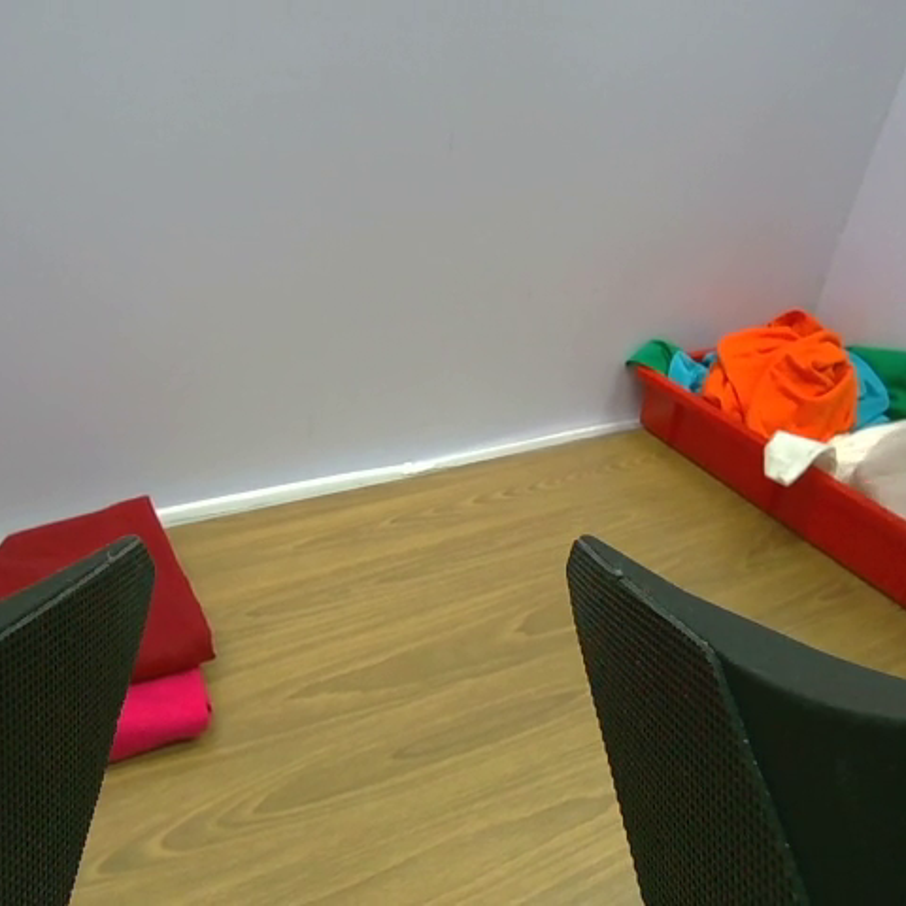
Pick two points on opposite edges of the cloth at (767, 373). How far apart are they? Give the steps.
Physical size ≈ 14.7 cm
Endpoints: (711, 371), (854, 377)
Apparent size = √((854 − 711)² + (377 − 371)²) = 143 px
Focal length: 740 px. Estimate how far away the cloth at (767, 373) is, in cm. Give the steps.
Depth = focal length × physical size / apparent size = 740 × 14.7 / 143 = 76.1 cm
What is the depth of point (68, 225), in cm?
56.7
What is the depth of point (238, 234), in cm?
62.1
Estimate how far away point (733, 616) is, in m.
0.10
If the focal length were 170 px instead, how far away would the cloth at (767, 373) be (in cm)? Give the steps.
Depth = focal length × physical size / apparent size = 170 × 14.7 / 143 = 17.5 cm
